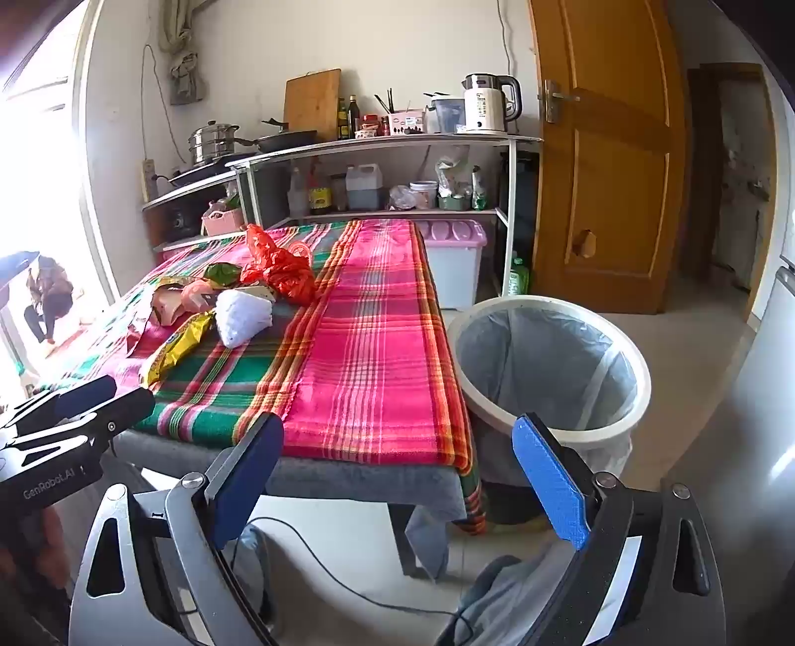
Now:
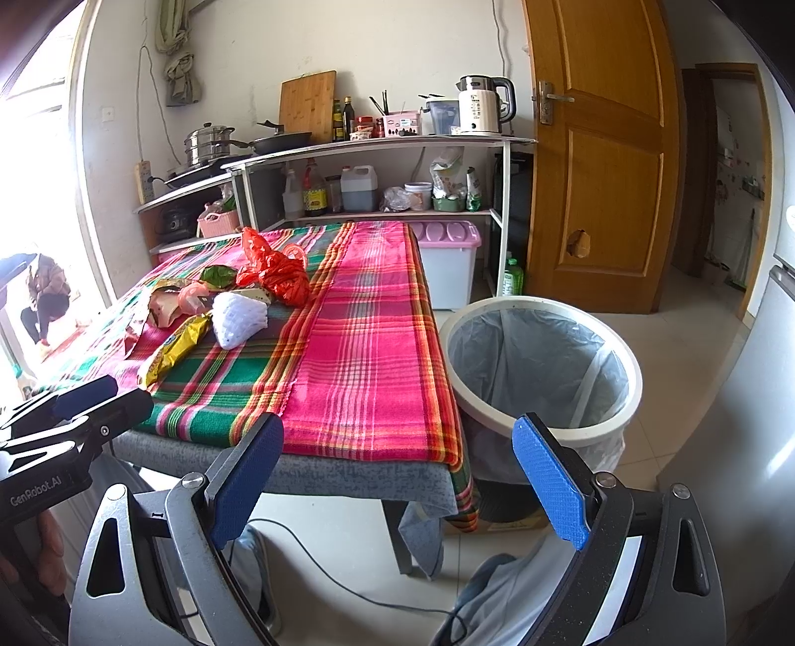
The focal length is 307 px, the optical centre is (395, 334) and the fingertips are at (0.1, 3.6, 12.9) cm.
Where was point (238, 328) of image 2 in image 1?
[242, 326]
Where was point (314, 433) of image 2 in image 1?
[320, 435]
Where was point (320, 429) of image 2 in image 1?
[326, 430]
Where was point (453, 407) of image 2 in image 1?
[462, 409]
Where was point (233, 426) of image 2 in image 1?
[237, 427]
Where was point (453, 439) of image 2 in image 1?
[463, 442]
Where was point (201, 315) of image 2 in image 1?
[205, 313]
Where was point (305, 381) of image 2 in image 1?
[311, 381]
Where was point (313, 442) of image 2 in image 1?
[319, 444]
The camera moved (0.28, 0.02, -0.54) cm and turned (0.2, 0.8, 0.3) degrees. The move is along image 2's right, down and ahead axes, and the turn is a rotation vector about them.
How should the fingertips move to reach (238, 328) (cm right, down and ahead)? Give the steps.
Same point in image 1: (242, 326)
Lens distortion: small
Without the rotation = (242, 326) rotated by (-0.2, -0.8, -0.3) degrees = (237, 328)
Parallax in x = 237 - 238 = -1 px, too small to triangulate
Depth by eye ~ 24.8 cm
Right of the camera ~ -14.0 cm
Down from the camera ~ -0.6 cm
From the fingertips = (right, down, depth) - fingertips = (-14.0, -0.6, 24.8) - (0.1, 3.6, 12.9) = (-14.1, -4.2, 11.9) cm
Would the fingertips close on that exact spot? no
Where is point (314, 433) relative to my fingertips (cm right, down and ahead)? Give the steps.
Same point in image 1: (320, 435)
Lens distortion: small
Without the rotation = (320, 435) rotated by (-0.2, -0.8, -0.3) degrees = (316, 437)
Parallax in y = 437 - 433 = 4 px, too small to triangulate
Depth by eye ~ 17.3 cm
Right of the camera ~ -4.9 cm
Down from the camera ~ 5.9 cm
From the fingertips = (right, down, depth) - fingertips = (-4.9, 5.9, 17.3) - (0.1, 3.6, 12.9) = (-5.0, 2.3, 4.4) cm
Would the fingertips close on that exact spot? no
